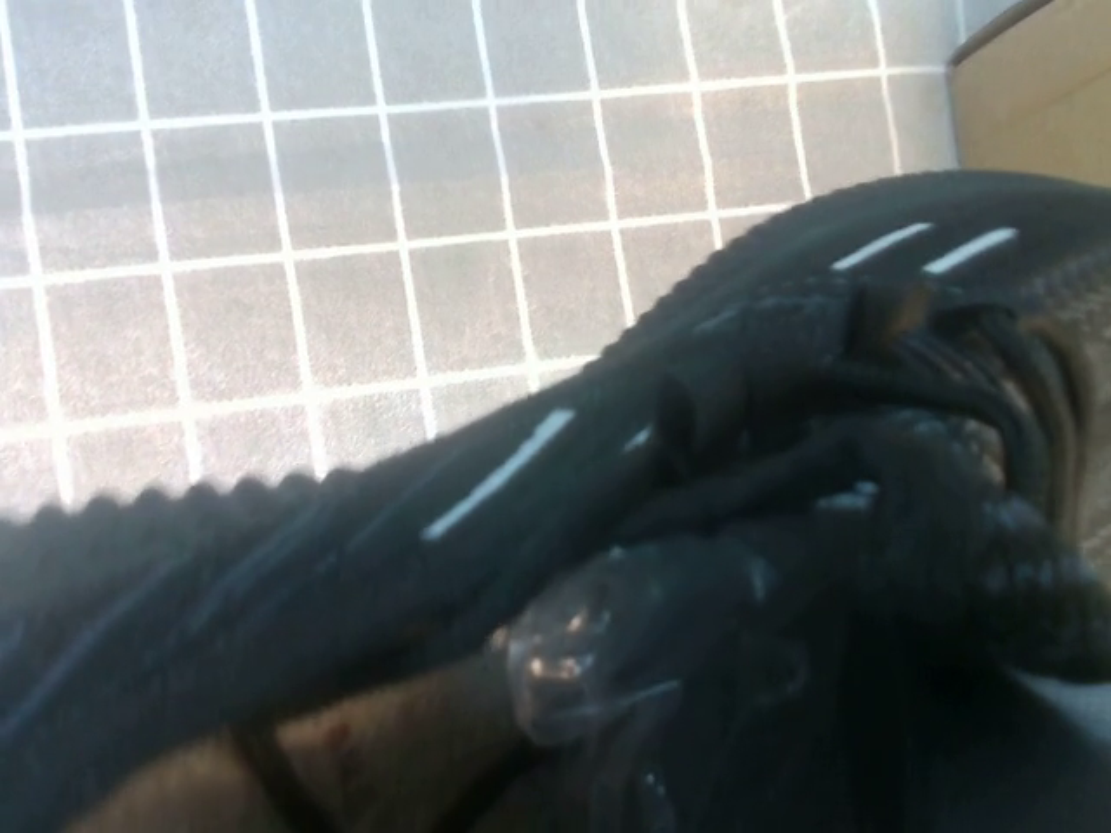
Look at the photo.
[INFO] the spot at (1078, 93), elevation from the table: 8.3 centimeters
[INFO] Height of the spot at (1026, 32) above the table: 5.4 centimeters
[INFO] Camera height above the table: 36.1 centimeters
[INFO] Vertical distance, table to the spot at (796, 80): 0.0 centimeters
